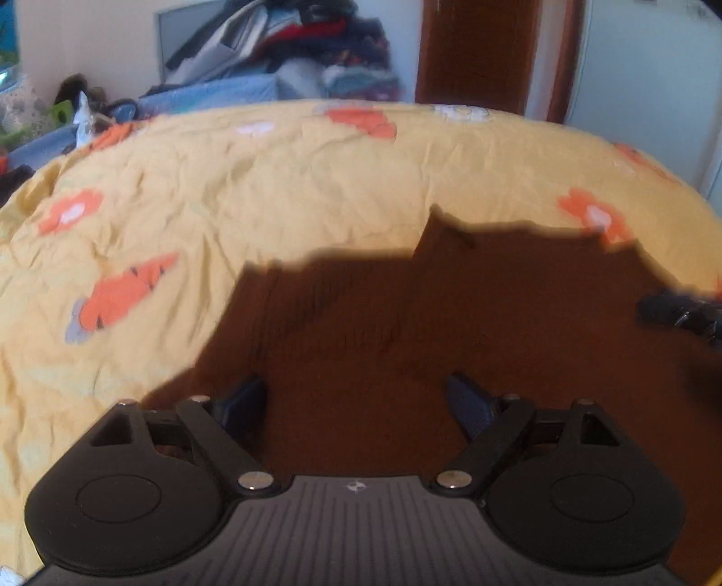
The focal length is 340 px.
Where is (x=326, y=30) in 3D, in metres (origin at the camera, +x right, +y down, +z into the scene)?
(-0.147, -1.417, 1.351)

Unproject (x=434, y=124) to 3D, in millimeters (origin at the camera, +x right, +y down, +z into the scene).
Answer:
(114, -255, 431)

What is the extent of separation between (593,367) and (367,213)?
0.19 meters

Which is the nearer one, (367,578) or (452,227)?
(367,578)

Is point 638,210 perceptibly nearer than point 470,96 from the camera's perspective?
Yes

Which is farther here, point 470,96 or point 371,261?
point 470,96

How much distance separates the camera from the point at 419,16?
1.64 meters

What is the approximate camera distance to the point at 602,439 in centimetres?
7.2

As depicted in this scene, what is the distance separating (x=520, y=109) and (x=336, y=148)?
103.30 inches

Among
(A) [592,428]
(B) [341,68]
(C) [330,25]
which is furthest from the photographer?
(B) [341,68]

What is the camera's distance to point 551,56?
1633mm

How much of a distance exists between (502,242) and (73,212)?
0.43 meters

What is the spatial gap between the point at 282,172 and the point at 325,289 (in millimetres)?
177

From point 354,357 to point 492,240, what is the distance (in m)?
0.14

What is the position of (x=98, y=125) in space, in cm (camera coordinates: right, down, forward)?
(-51.5, -35.4, 46.3)

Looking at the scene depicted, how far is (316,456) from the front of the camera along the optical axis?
12.8 cm

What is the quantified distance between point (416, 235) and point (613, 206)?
11.12 inches

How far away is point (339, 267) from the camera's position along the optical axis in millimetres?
197

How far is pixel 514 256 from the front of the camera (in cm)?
21.5

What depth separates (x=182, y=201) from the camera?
0.27m

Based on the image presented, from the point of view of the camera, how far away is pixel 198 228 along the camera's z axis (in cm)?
24.2

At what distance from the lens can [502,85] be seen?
201.4 cm

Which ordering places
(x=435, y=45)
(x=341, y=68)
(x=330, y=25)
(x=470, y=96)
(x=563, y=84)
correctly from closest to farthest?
(x=563, y=84) → (x=330, y=25) → (x=341, y=68) → (x=435, y=45) → (x=470, y=96)
